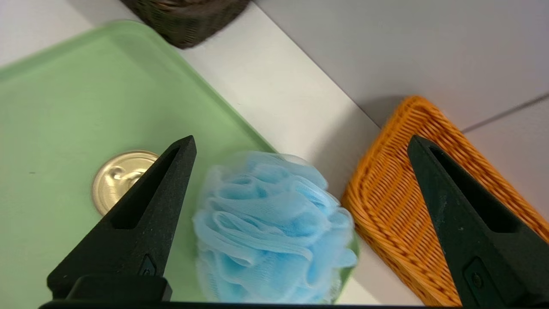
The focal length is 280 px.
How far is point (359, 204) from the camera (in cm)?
25.0
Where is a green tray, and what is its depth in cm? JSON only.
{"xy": [107, 97], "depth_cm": 28.0}
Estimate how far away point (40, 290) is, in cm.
21.1
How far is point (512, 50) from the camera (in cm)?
26.5
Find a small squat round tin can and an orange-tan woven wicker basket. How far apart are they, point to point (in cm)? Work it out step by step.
Small squat round tin can: at (121, 172), depth ≈ 22.9 cm
Orange-tan woven wicker basket: at (384, 203), depth ≈ 35.7 cm
Gap in the image plane ≈ 27.1 cm
Depth gap = 35.7 - 22.9 = 12.8 cm
Distance = √(gap in the image plane² + depth gap²) = √(27.1² + 12.8²) = 30.0 cm
